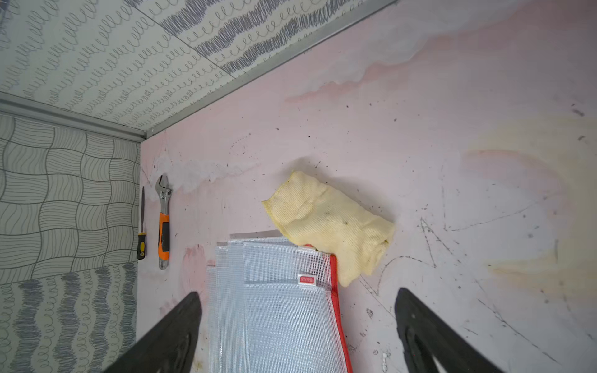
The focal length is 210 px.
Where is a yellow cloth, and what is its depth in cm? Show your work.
Position in the image: (313, 214)
Edge pixels: (284, 183), (378, 264)
Size in pixels = sqrt((378 - 284)^2 + (264 - 183)^2) = 124 px
Actual size ≈ 14.7 cm
Distance from the camera = focal length * actual size / size in pixels = 210 * 14.7 / 124 = 24.9 cm
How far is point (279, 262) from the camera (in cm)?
31.9
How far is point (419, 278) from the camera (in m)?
0.234
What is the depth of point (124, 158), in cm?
58.8
